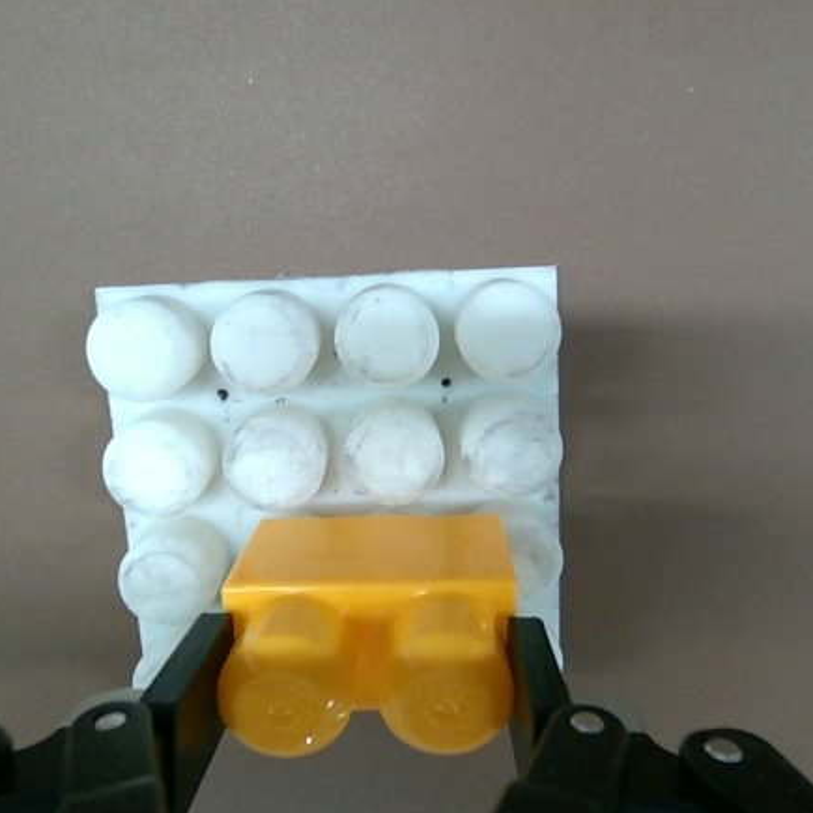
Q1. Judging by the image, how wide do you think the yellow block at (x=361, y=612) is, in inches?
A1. 2.0 inches

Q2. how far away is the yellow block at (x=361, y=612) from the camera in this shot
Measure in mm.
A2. 148 millimetres

